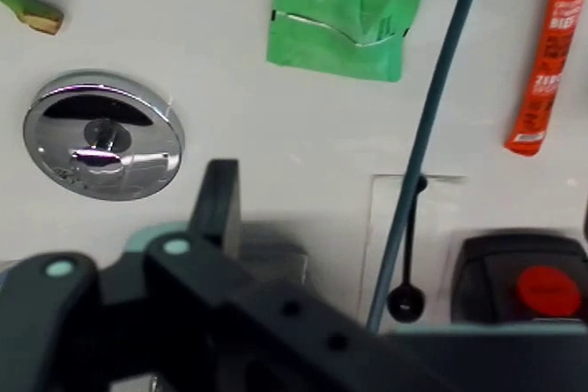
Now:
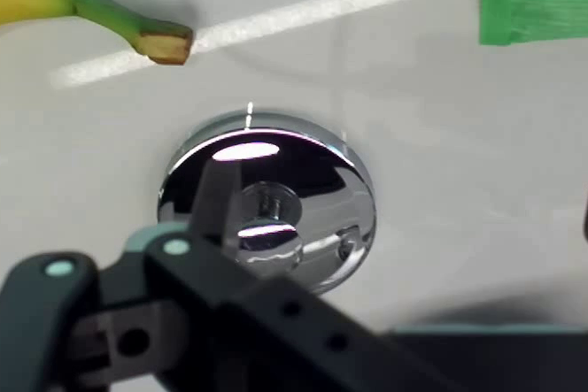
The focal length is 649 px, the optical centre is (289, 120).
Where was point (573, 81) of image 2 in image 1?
[325, 96]
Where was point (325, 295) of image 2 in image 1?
[143, 199]
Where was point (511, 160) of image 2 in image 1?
[280, 136]
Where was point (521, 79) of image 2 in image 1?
[291, 88]
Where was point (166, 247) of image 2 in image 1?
on the gripper
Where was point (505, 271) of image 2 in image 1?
[269, 204]
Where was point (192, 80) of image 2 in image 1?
[61, 43]
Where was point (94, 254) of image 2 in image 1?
out of view
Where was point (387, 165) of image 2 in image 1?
[196, 124]
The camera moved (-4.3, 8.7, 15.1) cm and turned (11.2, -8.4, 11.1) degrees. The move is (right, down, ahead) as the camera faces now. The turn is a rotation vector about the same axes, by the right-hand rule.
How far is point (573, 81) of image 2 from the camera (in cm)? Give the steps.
Same point in image 1: (325, 96)
Lens distortion: small
Corrected for the turn = (325, 96) rotated by (-11.2, 8.4, -11.1) degrees = (430, 208)
Parallax in x = 430 − 573 = -143 px
Pixels from centre = 430 − 289 = 141 px
Depth = (focal length × move right − pixels from centre × move ahead) ÷ parallax = (649 × (-4.3) − 141 × 15.1) ÷ (-143) = (-2790.7 − 2129.1) ÷ (-143) = -4919.8 ÷ (-143) = 34.4 cm
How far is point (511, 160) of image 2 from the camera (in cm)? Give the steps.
Same point in image 1: (280, 136)
Lens distortion: small
Corrected for the turn = (280, 136) rotated by (-11.2, 8.4, -11.1) degrees = (392, 257)
Parallax in x = 392 − 511 = -119 px
Pixels from centre = 392 − 289 = 103 px
Depth = (focal length × move right − pixels from centre × move ahead) ÷ parallax = (649 × (-4.3) − 103 × 15.1) ÷ (-119) = (-2790.7 − 1555.3) ÷ (-119) = -4346 ÷ (-119) = 36.5 cm
